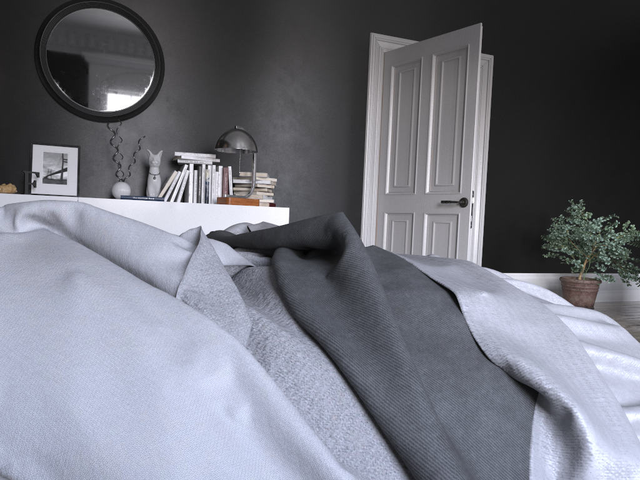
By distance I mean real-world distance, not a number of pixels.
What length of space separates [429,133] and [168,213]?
89.5 inches

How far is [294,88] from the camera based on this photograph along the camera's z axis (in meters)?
4.84

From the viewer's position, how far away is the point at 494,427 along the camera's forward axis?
841 millimetres

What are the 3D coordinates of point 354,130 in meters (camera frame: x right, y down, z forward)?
(0.32, -1.11, 5.09)

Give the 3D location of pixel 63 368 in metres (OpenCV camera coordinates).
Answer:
(-0.34, 0.15, 0.73)

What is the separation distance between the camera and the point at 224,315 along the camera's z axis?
89cm

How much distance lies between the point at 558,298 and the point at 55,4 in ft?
13.8

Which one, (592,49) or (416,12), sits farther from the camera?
(592,49)

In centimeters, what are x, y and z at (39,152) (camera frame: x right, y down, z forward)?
(-207, -73, 409)

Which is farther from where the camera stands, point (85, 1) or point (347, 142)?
point (347, 142)

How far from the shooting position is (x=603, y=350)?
1.02 m

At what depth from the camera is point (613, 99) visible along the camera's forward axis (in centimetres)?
627

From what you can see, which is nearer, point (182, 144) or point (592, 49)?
point (182, 144)

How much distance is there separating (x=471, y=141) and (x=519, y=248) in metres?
1.98

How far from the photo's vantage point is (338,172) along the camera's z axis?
505cm

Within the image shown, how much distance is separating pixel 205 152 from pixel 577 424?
4135 mm

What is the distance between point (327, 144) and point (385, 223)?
90 cm

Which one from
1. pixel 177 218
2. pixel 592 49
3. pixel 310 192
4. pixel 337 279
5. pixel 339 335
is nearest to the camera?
pixel 339 335

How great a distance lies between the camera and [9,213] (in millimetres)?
1083

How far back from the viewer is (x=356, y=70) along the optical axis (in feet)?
16.6

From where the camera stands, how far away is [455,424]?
2.69ft

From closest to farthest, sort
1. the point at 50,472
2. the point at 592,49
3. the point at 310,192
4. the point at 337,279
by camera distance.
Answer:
the point at 50,472
the point at 337,279
the point at 310,192
the point at 592,49

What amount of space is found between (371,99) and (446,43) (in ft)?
2.76
